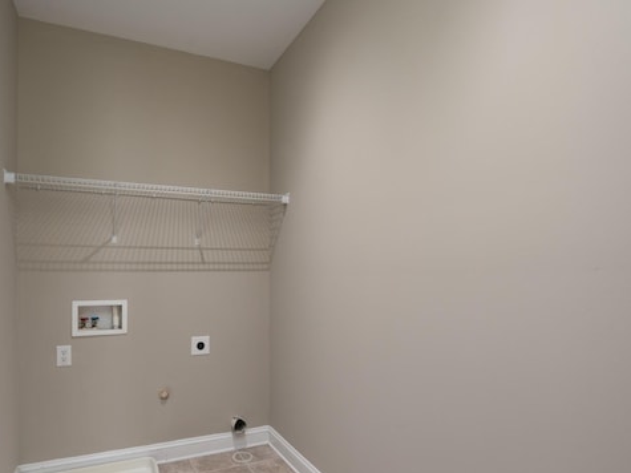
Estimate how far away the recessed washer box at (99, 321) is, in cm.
225.8
